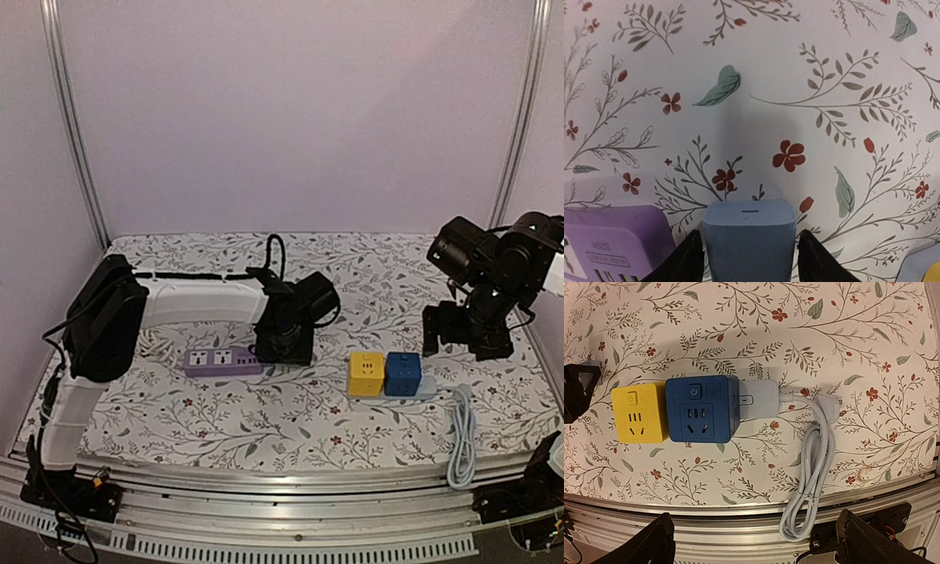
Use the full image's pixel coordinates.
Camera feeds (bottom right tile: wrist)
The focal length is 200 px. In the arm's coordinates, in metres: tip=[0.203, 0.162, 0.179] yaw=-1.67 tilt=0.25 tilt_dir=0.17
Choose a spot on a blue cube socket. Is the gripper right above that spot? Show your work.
Blue cube socket: at (702, 416)
Where the gripper would land: (762, 436)
Offset right in the image ≈ -0.050 m
Offset up in the image ≈ 0.043 m
Image right, in the arm's axes = (cos(yaw), sin(yaw)) = (cos(-1.67), sin(-1.67)) = (-0.099, -0.995)
Image up, in the arm's axes = (-sin(yaw), cos(yaw)) = (0.995, -0.099)
Move = offset right · image right + offset up · image up = -0.050 · (-0.099, -0.995) + 0.043 · (0.995, -0.099) = (0.048, 0.045) m
New position = tip + move = (0.203, 0.162) + (0.048, 0.045) = (0.251, 0.207) m
Distance to move = √(0.048² + 0.045²) = 0.066 m
Lined up (within 0.02 m)? 0.066 ≥ 0.02, so no
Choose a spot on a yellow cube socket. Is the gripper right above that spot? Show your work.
Yellow cube socket: at (636, 420)
Where the gripper would land: (762, 436)
Offset right in the image ≈ -0.122 m
Offset up in the image ≈ 0.040 m
Image right, in the arm's axes = (cos(yaw), sin(yaw)) = (cos(-1.67), sin(-1.67)) = (-0.099, -0.995)
Image up, in the arm's axes = (-sin(yaw), cos(yaw)) = (0.995, -0.099)
Move = offset right · image right + offset up · image up = -0.122 · (-0.099, -0.995) + 0.040 · (0.995, -0.099) = (0.052, 0.117) m
New position = tip + move = (0.203, 0.162) + (0.052, 0.117) = (0.255, 0.279) m
Distance to move = √(0.052² + 0.117²) = 0.128 m
Lined up (within 0.02 m)? 0.128 ≥ 0.02, so no
